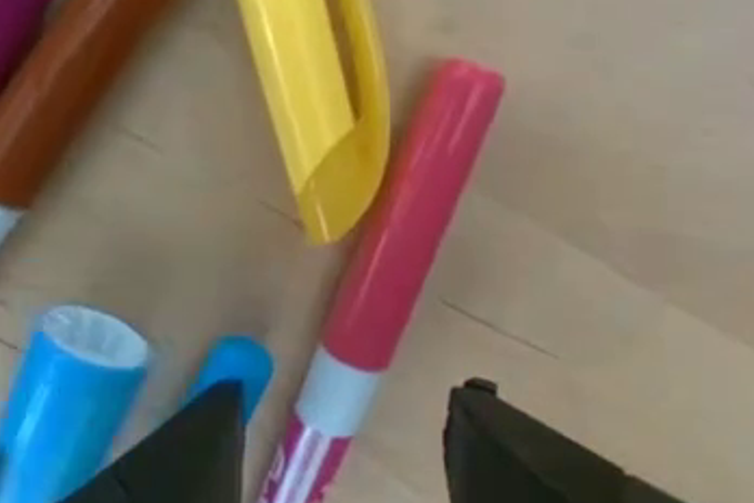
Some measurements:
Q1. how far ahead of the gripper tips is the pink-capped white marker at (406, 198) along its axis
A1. About 1 cm.

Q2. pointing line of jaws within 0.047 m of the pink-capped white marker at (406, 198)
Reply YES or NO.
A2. YES

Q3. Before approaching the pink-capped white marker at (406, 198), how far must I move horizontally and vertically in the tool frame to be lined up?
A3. Right 1 cm / up 3 cm.

